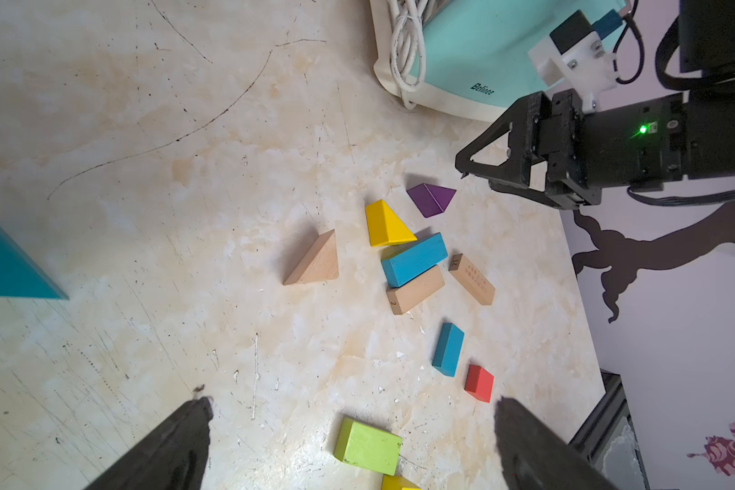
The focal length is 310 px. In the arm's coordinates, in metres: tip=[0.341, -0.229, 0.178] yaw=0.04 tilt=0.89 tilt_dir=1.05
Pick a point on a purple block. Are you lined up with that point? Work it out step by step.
Purple block: pixel (430, 197)
Where the gripper would land if it went straight down: (225, 366)
Gap right in the picture ≈ 0.203 m
Gap up in the picture ≈ 0.160 m
Picture right, in the arm's axes = (cos(yaw), sin(yaw)) = (cos(0.04), sin(0.04)) = (0.999, 0.040)
Picture up, in the arm's axes = (-sin(yaw), cos(yaw)) = (-0.040, 0.999)
Move = gap right × picture right + gap up × picture up = 0.203 × (0.999, 0.040) + 0.160 × (-0.040, 0.999) = (0.196, 0.168) m
Goal = tip + move = (0.341, -0.229) + (0.196, 0.168) = (0.537, -0.061) m
Length of the move = √(0.196² + 0.168²) = 0.258 m
Lined up (within 0.02 m)? 0.258 ≥ 0.02, so no
